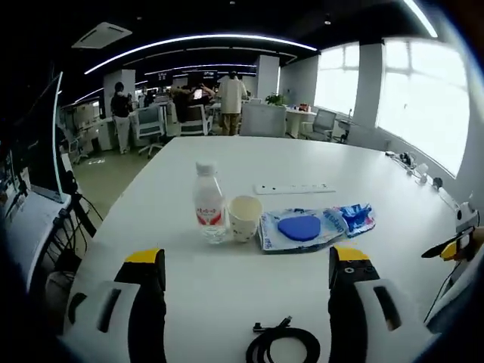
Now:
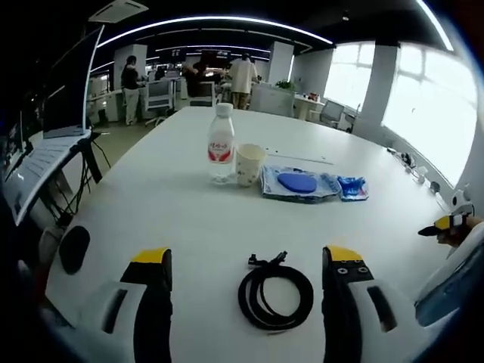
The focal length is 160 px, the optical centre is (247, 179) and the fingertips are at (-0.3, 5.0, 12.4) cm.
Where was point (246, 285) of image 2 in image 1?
[253, 350]
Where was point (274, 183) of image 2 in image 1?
[275, 234]
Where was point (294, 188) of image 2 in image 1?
[297, 237]
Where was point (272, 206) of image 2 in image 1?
[274, 262]
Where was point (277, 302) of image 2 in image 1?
[284, 359]
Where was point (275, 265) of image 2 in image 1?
[281, 330]
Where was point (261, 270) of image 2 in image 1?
[267, 334]
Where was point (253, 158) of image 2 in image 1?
[248, 219]
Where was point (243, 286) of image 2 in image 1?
[250, 352]
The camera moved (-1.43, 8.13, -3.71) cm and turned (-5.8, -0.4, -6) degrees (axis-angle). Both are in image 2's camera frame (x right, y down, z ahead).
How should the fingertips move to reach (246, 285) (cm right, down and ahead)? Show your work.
In image 1: (253, 350)
Lens distortion: too large to triangulate
Depth ≈ 18.4 cm
Right of the camera ≈ -0.1 cm
Down from the camera ≈ 14.4 cm
From the fingertips = (right, down, depth) - fingertips = (-0.1, 14.4, 18.4) - (-0.3, 5.0, 12.4) = (0.2, 9.4, 6.0) cm
Between the fingers? no
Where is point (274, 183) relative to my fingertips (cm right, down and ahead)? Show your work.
In image 1: (275, 234)
Lens distortion: too large to triangulate
Depth ≈ 38.0 cm
Right of the camera ≈ 6.6 cm
Down from the camera ≈ 0.8 cm
From the fingertips = (right, down, depth) - fingertips = (6.6, 0.8, 38.0) - (-0.3, 5.0, 12.4) = (6.9, -4.2, 25.6) cm
Between the fingers? no
